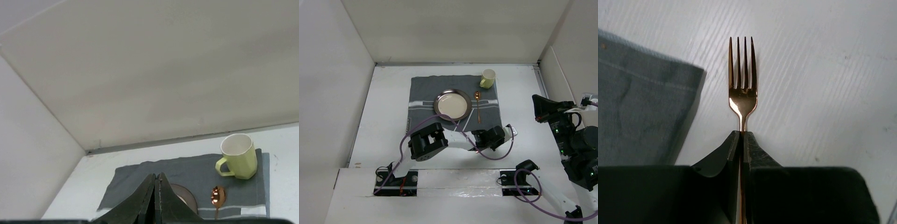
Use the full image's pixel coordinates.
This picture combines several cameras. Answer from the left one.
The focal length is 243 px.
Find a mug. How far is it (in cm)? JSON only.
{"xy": [239, 156], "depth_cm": 58.8}
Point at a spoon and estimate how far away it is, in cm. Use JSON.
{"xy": [217, 196], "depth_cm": 63.6}
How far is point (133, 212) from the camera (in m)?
0.084
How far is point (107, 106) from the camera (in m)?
0.942
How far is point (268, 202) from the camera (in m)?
0.578
